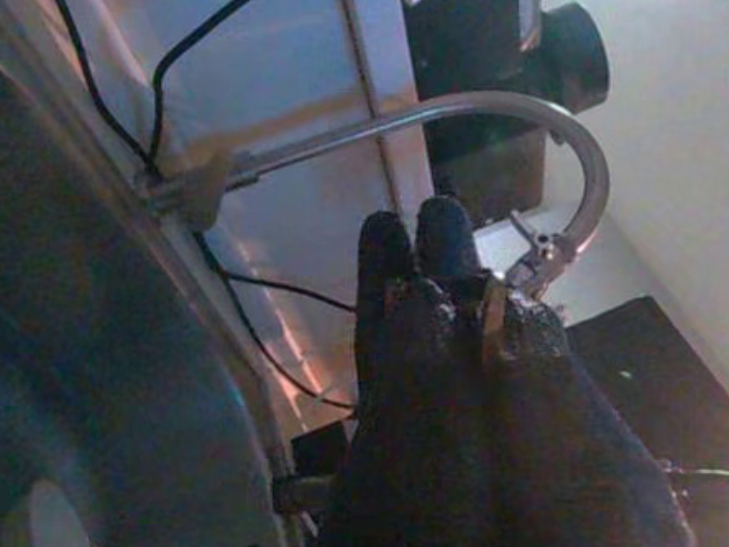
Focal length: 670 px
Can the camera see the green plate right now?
no

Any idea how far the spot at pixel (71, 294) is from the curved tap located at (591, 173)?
38.2cm

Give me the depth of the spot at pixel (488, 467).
6.2cm

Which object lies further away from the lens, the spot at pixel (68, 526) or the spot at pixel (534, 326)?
the spot at pixel (68, 526)

